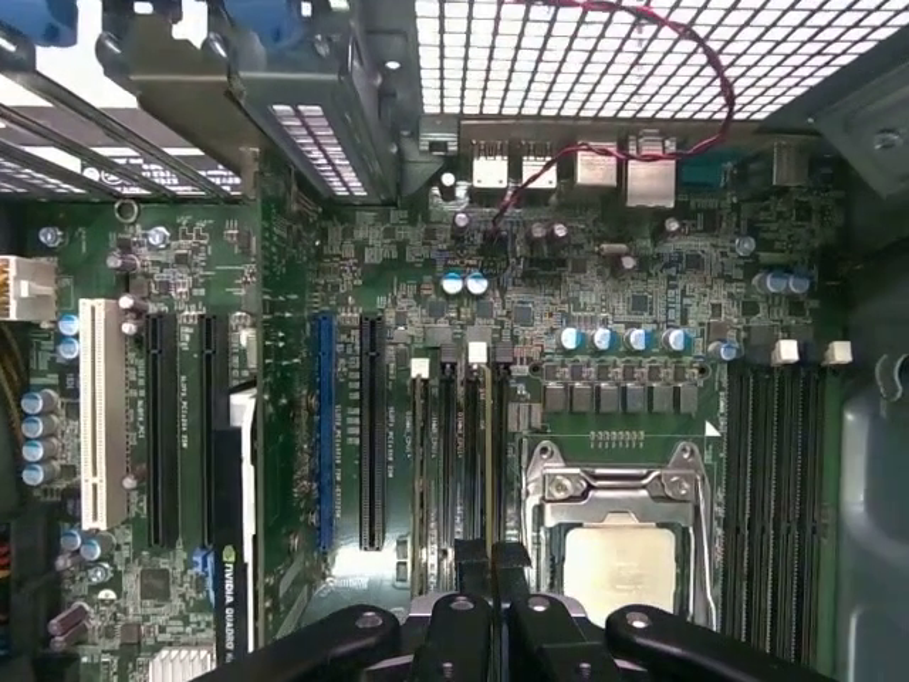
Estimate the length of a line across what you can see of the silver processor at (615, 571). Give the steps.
Actual span ≈ 4.4 cm
Endpoints: (563, 571), (676, 571)
Apparent span = 676 - 563 = 113 px
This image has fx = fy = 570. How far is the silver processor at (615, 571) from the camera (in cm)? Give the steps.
Distance = focal length × actual span / apparent span = 570 × 4.4 / 113 = 22.2 cm
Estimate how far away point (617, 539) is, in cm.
21.6
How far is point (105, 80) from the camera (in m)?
0.116
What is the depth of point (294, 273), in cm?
17.4
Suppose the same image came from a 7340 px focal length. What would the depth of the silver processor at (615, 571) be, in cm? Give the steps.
Distance = focal length × actual span / apparent span = 7340 × 4.4 / 113 = 285.8 cm
